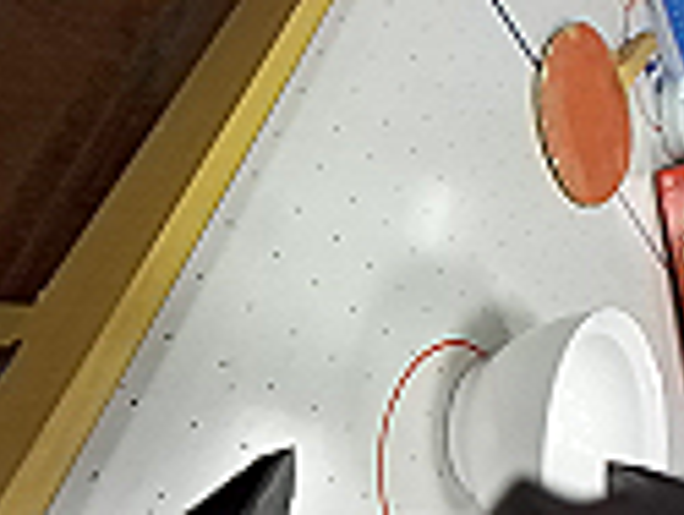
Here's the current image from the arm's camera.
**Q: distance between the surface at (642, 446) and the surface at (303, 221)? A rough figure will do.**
They're about 26 centimetres apart.

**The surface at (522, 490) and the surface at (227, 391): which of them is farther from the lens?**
The surface at (227, 391), by depth.

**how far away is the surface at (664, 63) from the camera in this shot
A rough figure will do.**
It's 58 centimetres away.

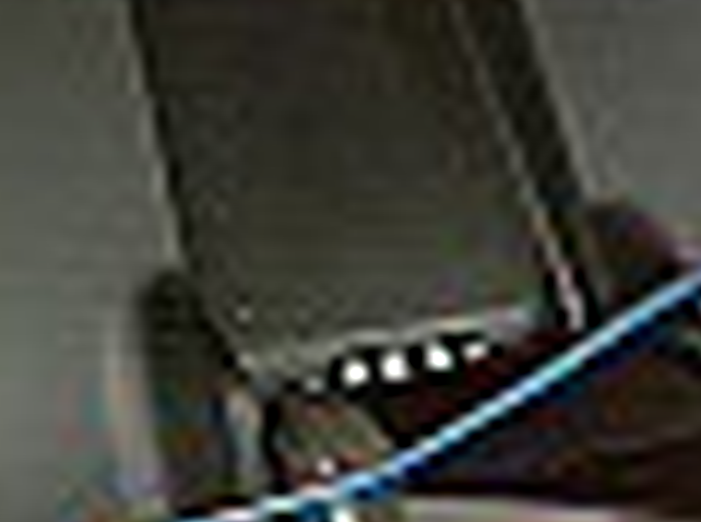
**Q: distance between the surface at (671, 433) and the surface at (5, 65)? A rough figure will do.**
They're about 28 centimetres apart.

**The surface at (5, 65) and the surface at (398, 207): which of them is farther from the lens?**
The surface at (398, 207), by depth.

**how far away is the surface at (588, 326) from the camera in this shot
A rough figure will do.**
It's 53 centimetres away.

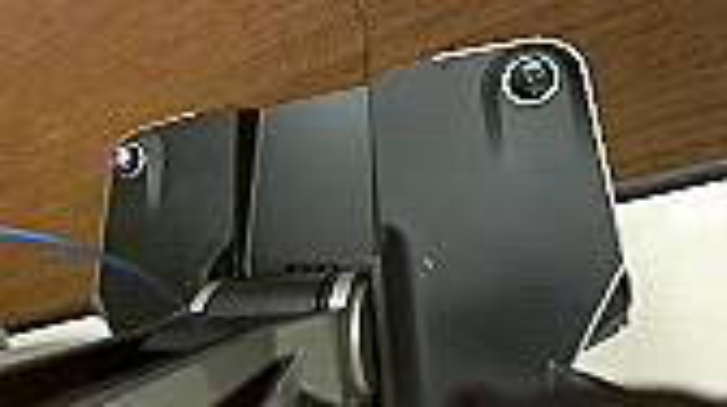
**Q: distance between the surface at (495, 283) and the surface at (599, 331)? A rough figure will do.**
They're about 10 centimetres apart.

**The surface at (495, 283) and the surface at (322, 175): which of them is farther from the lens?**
The surface at (322, 175), by depth.

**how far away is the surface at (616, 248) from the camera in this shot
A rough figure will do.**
It's 37 centimetres away.

